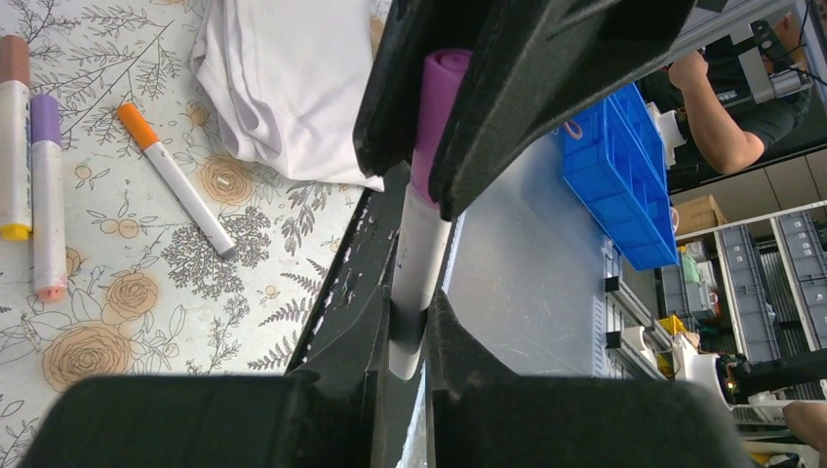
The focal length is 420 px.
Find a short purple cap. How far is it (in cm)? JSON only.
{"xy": [44, 104], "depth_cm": 24.5}
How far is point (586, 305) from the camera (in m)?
0.703
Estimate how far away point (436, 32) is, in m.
0.077
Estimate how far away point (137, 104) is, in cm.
29.1
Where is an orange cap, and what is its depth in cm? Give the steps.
Pixel: (130, 116)
Edges: (122, 105), (150, 144)
Size in pixels = sqrt((150 - 122)^2 + (144 - 105)^2) = 48 px
True size: about 3.1 cm
Distance = focal length * true size / size in pixels = 420 * 3.1 / 48 = 27.1 cm
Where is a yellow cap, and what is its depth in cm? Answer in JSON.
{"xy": [13, 231], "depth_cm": 22.0}
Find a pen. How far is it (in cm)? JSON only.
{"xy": [47, 170], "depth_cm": 23.7}
